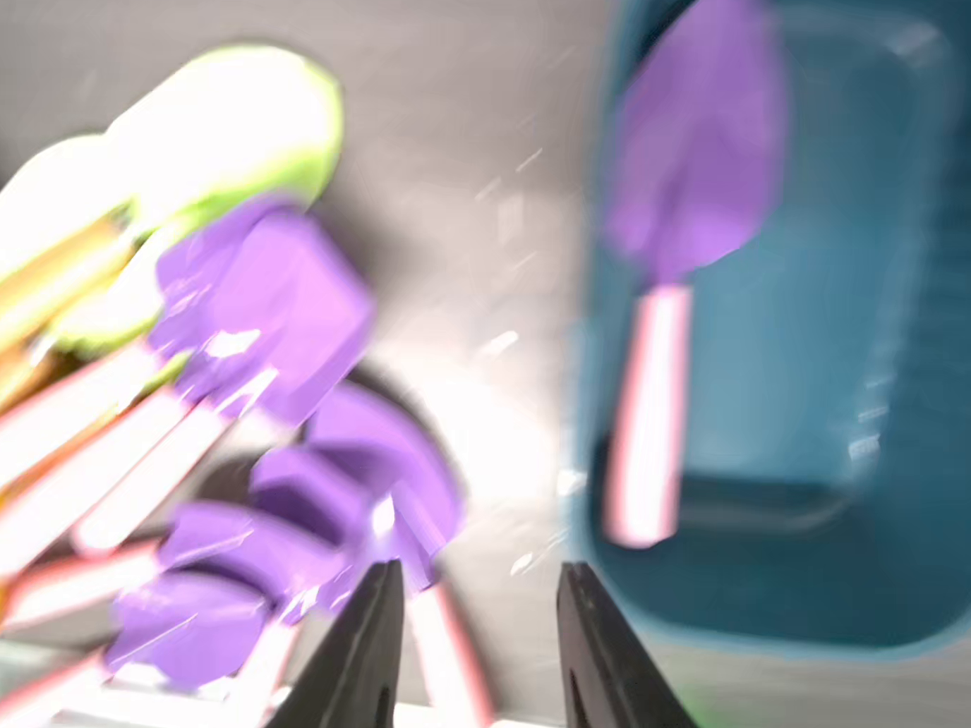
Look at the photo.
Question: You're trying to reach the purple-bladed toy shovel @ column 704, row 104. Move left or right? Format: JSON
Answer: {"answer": "right"}

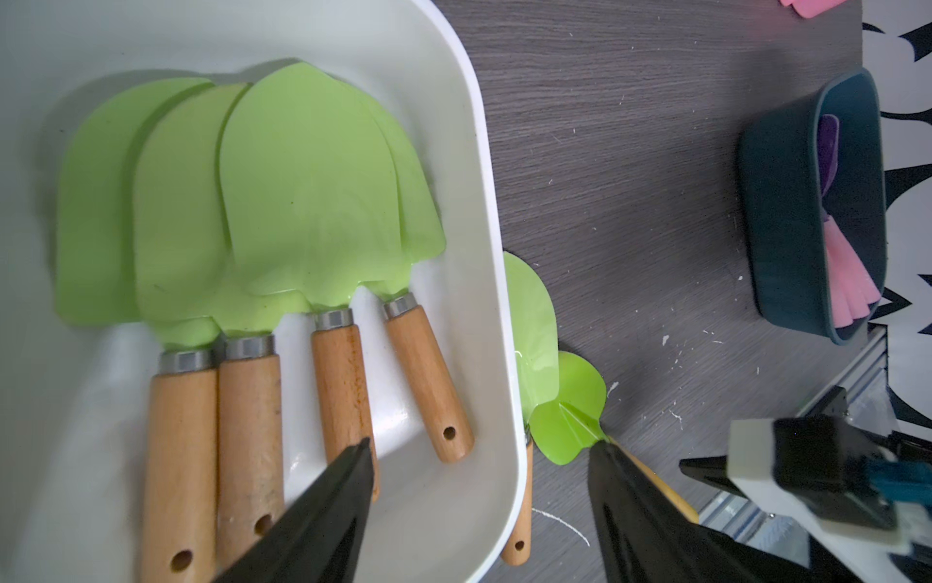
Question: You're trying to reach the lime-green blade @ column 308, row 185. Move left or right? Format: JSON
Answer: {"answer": "left"}

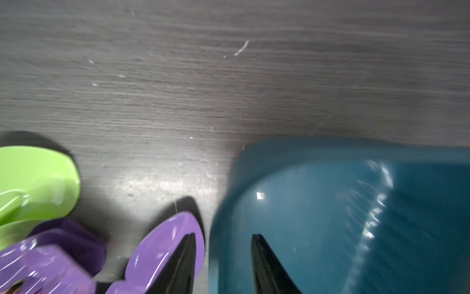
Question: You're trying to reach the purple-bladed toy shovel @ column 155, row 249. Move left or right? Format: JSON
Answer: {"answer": "left"}

